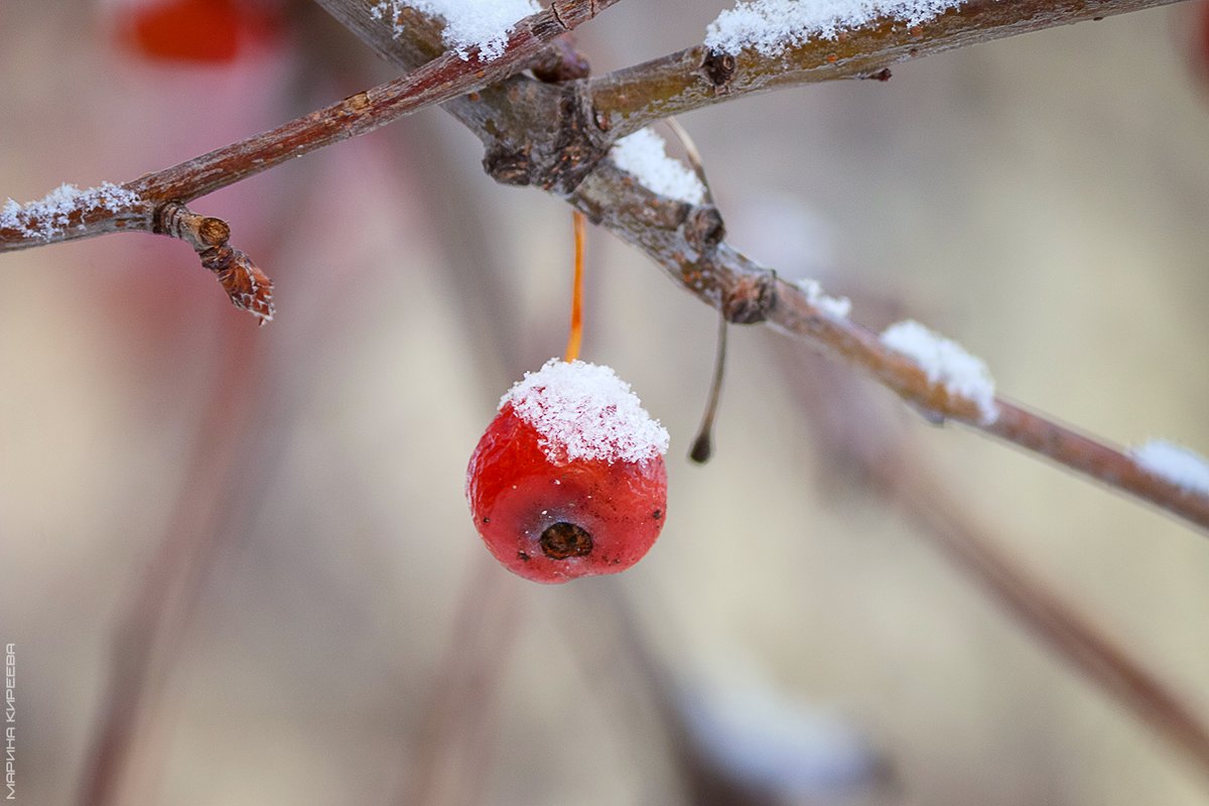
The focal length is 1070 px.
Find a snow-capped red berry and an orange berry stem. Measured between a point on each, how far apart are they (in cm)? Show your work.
Snow-capped red berry: pixel (568, 475), depth ≈ 5.3 cm
Orange berry stem: pixel (576, 290), depth ≈ 6.1 cm
Difference in the image plane ≈ 1.0 cm
Depth difference = 6.1 − 5.3 = 0.8 cm
Distance = √(difference in the image plane² + depth difference²) = √(1.0² + 0.8²) = 1.3 cm
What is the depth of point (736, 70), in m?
0.051
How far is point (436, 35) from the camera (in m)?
0.053
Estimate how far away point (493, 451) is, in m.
0.055
